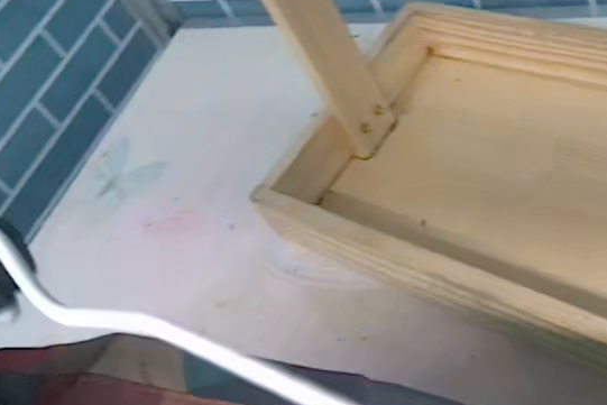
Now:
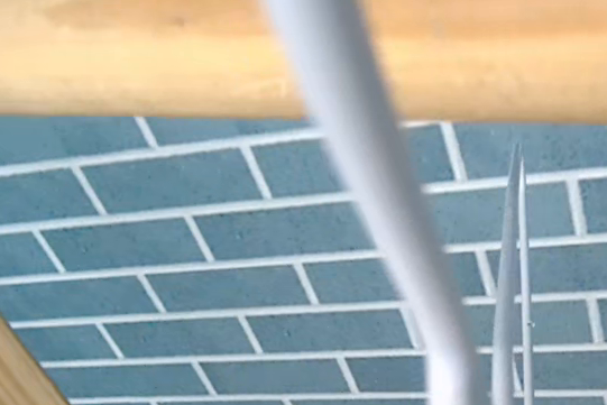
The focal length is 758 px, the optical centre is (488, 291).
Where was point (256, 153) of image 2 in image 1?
out of view
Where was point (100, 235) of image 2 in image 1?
out of view
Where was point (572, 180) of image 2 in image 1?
out of view
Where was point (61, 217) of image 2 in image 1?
out of view
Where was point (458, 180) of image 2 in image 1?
out of view
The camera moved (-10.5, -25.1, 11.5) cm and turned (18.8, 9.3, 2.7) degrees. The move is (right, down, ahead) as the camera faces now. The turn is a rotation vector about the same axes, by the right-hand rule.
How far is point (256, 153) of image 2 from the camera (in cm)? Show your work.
In image 1: out of view, so can't triangulate
Depth ≈ 44.5 cm
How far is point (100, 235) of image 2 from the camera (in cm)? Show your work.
In image 1: out of view, so can't triangulate
Depth ≈ 51.1 cm
